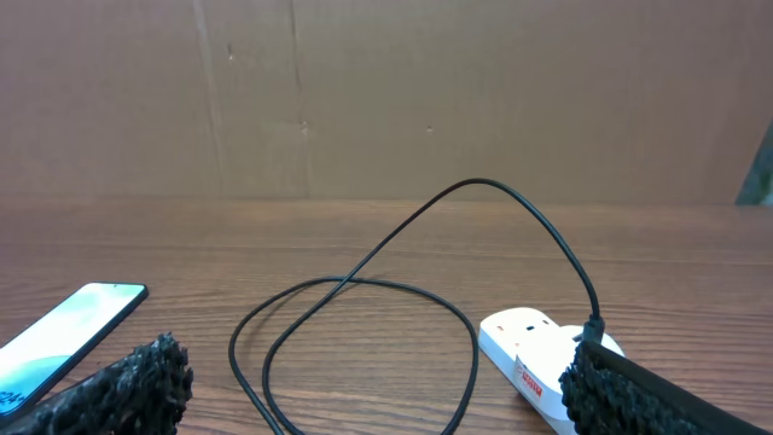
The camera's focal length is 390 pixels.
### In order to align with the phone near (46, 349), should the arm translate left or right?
left

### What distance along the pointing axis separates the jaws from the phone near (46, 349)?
186 millimeters

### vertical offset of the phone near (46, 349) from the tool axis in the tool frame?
down by 176 millimeters

